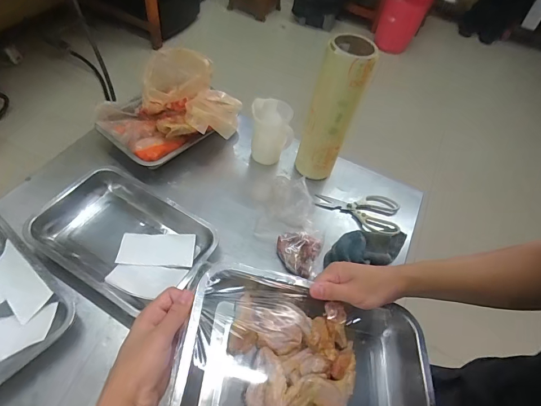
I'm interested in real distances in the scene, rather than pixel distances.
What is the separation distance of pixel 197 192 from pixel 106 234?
0.204 m

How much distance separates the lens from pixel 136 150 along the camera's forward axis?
0.763 meters

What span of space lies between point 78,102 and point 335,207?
2.007m

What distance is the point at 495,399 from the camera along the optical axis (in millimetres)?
430

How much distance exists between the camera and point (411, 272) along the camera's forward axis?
461mm

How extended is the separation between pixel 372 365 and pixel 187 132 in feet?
1.879

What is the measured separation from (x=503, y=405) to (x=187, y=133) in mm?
704

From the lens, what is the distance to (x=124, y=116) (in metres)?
0.830

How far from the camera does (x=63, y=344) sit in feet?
1.842

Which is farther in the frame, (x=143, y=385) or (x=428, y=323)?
(x=428, y=323)

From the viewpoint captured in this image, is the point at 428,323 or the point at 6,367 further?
the point at 428,323

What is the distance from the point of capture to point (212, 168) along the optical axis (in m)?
0.833

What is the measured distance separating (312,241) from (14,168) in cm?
186.0

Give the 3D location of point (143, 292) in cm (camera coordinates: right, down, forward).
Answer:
(-22.7, 16.0, 62.0)

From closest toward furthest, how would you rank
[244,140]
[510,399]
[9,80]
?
[510,399], [244,140], [9,80]

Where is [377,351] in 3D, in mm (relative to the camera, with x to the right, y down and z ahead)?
(148, 204, 480)

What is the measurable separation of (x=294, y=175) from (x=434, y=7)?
90.18 inches

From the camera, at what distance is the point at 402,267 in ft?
1.536

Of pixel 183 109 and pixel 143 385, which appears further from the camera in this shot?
pixel 183 109

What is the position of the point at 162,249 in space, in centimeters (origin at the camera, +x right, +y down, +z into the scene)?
(-21.2, 9.1, 68.3)

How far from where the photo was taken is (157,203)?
70.5cm

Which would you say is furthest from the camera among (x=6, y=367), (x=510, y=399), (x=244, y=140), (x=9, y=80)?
(x=9, y=80)

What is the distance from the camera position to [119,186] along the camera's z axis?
726mm
